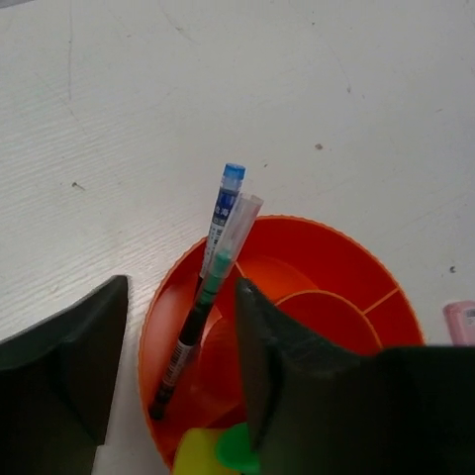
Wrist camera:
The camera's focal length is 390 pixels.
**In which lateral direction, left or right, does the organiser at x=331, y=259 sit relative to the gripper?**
Right

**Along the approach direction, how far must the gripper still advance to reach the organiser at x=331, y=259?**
53 millimetres

